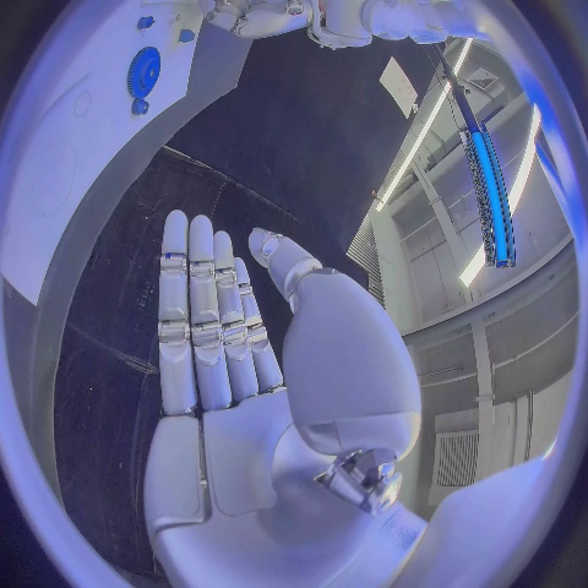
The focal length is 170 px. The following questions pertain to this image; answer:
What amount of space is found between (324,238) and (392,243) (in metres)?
1.749

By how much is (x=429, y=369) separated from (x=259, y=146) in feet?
8.771

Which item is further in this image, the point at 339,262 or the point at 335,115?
the point at 339,262

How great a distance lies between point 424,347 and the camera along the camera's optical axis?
148.6cm

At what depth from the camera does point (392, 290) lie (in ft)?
5.706

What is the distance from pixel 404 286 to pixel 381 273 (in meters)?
0.714

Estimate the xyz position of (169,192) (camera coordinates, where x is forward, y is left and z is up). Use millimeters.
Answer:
(652, 598, 410)

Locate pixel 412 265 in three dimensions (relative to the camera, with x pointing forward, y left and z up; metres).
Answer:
(2.387, -2.182, 0.399)

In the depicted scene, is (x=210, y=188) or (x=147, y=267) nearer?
(x=147, y=267)

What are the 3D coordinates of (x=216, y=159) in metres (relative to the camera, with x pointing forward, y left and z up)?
(0.757, 0.397, 0.599)

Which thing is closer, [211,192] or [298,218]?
[211,192]

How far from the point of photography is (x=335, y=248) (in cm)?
111.6

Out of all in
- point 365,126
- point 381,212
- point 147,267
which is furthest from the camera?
point 381,212

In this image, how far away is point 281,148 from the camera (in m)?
0.764

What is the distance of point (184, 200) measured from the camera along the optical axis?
0.688m

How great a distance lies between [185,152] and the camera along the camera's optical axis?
0.695 m

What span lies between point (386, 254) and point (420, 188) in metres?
1.557

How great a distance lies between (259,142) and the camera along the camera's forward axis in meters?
0.733

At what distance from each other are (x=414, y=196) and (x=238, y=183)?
10.249 feet

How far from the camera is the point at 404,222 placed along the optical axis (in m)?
2.511

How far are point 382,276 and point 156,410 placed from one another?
209.5 cm

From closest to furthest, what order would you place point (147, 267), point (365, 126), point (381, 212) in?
point (147, 267) < point (365, 126) < point (381, 212)

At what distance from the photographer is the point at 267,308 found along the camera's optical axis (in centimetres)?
76.9
